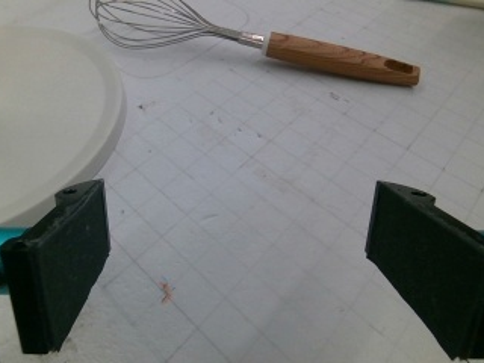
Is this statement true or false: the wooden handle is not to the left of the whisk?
True.
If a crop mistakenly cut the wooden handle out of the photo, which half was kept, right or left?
Left.
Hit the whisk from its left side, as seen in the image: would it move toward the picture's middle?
Yes.
